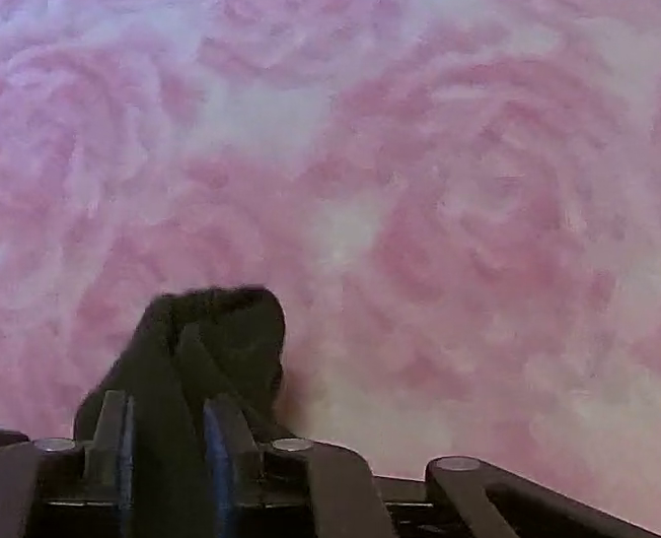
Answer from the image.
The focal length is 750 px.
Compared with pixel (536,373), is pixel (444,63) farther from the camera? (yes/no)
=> Yes
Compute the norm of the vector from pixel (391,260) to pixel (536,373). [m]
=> 0.052
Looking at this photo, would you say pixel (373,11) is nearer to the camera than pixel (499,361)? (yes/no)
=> No
